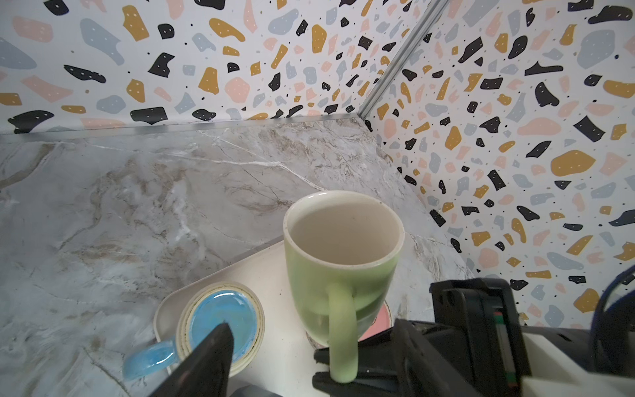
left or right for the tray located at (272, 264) The answer is left.
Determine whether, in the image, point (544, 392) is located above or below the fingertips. In the image, point (544, 392) is below the fingertips.
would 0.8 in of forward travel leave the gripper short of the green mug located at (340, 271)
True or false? True.
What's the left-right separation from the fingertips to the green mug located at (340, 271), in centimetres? About 1.6 cm right, I think.
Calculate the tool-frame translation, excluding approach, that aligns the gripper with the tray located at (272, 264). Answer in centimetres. It's 6.9 cm left and 17.1 cm down in the gripper's frame.
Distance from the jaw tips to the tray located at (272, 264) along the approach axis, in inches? Approx. 9.8 in.
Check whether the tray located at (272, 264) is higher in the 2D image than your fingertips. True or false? True.
